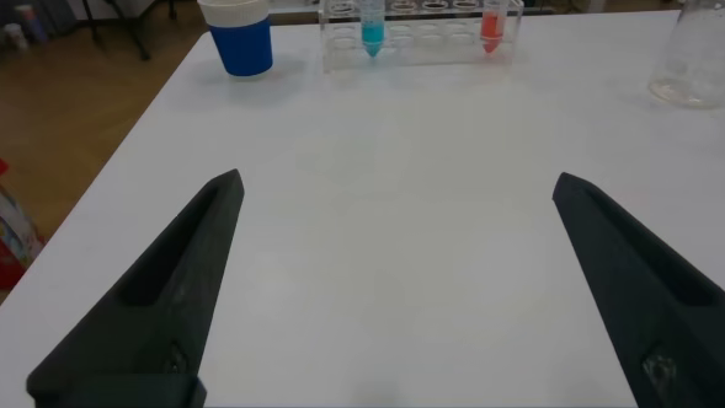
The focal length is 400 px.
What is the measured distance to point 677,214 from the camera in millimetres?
303

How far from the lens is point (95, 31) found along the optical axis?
8.244ft

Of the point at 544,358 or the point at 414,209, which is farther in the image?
the point at 414,209

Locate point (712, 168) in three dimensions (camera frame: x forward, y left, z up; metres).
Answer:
(0.340, -0.306, 0.031)

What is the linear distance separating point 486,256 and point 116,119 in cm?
200.2

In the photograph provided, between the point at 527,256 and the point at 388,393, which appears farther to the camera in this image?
the point at 527,256

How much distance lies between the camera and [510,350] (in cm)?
23.3

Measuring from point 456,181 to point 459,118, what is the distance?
0.102 m

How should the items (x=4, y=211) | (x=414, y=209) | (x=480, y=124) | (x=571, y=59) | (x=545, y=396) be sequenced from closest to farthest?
(x=545, y=396) → (x=414, y=209) → (x=480, y=124) → (x=571, y=59) → (x=4, y=211)

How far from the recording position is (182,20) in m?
2.736

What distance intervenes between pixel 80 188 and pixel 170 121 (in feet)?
4.408

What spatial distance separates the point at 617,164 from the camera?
350 millimetres

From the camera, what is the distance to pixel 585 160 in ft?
1.165

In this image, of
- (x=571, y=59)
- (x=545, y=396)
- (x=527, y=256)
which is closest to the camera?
(x=545, y=396)

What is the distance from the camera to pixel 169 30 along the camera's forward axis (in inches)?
102.64

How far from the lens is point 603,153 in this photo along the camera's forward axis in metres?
0.361

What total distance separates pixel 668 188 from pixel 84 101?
236.8cm

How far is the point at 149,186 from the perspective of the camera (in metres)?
0.352

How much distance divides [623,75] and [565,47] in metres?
0.093

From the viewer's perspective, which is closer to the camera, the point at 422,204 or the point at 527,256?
the point at 527,256

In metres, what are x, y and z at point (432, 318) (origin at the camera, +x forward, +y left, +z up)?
(0.250, -0.044, -0.072)

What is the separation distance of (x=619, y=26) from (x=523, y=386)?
1.935ft

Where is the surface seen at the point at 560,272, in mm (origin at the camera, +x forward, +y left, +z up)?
(270, -136, -47)
